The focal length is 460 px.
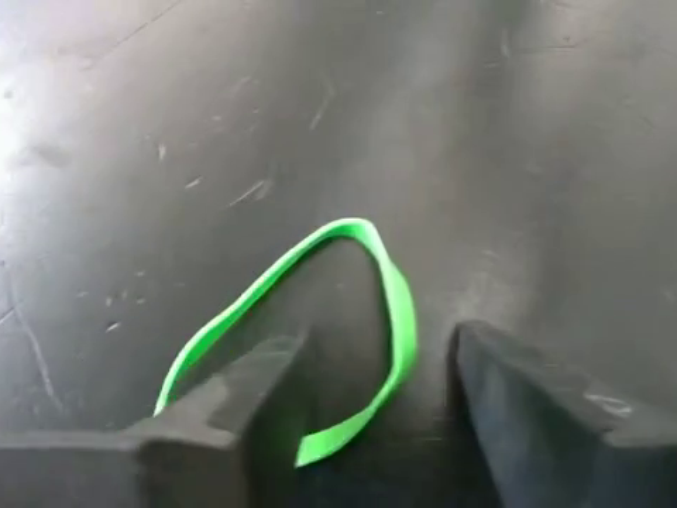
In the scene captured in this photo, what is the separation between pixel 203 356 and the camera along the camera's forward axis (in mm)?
104

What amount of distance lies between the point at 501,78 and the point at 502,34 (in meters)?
0.01

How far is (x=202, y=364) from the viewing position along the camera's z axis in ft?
0.34

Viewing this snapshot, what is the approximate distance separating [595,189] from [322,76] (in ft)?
0.25

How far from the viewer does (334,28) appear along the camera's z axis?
0.415 ft

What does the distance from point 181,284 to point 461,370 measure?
6.8 cm

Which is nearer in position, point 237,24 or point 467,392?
point 467,392

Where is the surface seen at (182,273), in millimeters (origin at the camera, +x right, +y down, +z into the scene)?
(-37, 5, 109)

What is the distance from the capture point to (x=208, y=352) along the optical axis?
10.4cm

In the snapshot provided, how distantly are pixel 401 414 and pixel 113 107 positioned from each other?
10.7 centimetres

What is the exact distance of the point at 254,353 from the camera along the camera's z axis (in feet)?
0.28

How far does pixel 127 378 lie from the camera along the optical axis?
4.06 inches

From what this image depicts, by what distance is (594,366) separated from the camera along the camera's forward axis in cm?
9.8

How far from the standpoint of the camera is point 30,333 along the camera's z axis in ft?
0.35

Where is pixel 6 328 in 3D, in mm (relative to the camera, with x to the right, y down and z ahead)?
(-78, 17, 108)

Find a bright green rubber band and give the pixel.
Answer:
(357, 282)

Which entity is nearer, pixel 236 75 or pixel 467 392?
pixel 467 392
